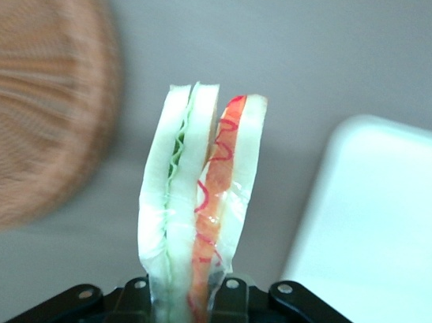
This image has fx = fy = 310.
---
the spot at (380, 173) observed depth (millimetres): 309
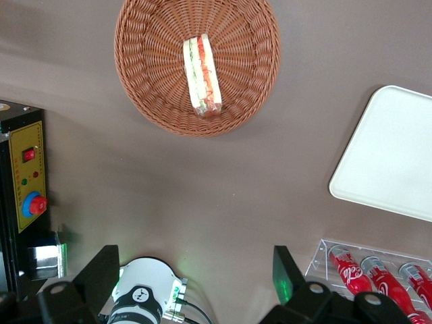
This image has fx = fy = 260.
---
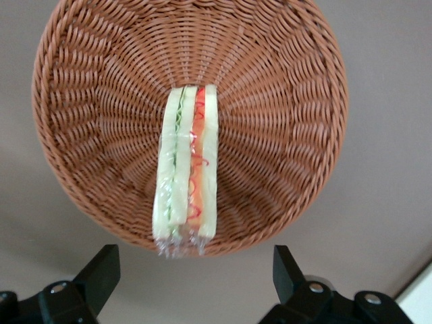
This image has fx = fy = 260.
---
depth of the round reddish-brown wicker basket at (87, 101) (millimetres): 280
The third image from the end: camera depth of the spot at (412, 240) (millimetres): 327
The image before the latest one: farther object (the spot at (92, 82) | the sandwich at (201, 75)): spot at (92, 82)
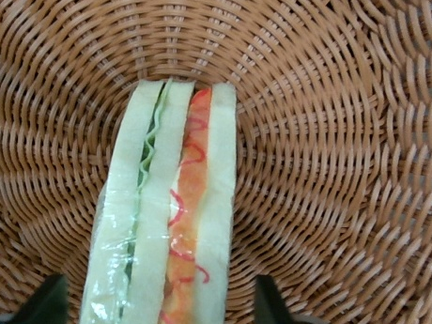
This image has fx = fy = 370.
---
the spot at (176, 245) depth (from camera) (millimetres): 129
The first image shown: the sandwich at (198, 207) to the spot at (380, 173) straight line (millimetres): 250
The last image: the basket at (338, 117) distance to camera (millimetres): 189
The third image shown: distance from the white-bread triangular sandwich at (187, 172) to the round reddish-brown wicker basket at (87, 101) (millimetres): 151
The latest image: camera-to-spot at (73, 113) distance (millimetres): 186
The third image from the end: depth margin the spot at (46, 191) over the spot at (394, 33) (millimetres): 156
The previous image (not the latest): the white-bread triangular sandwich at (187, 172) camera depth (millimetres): 217
